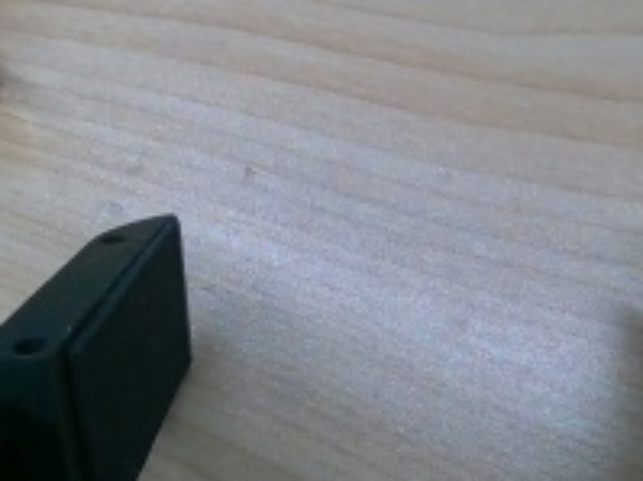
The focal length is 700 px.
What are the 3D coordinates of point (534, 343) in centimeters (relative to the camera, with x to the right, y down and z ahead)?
(3.2, 1.5, 10.3)

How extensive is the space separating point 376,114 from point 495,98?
0.072ft

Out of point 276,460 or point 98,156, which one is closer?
point 276,460

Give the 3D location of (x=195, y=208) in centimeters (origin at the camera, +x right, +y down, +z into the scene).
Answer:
(-2.1, -0.5, 11.8)

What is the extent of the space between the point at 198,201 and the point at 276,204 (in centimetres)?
1.3

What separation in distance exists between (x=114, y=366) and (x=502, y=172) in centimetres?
7.4

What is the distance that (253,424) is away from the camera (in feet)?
0.327

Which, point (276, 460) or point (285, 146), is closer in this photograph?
point (276, 460)

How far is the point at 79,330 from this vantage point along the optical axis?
6.4 centimetres

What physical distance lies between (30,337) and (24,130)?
2.97 inches

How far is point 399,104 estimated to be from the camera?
0.412 ft

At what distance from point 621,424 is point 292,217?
5.9 centimetres

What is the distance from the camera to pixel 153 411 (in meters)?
0.081

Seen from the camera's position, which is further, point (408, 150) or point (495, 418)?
point (408, 150)

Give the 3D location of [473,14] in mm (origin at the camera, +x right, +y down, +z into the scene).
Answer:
(30, -44, 135)

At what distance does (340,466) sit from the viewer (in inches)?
3.78

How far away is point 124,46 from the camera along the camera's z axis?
13.6 cm

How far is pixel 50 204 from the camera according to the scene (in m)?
0.120

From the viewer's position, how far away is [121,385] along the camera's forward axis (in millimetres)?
71

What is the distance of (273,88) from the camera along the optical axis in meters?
0.129

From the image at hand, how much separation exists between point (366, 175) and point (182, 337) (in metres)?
0.041
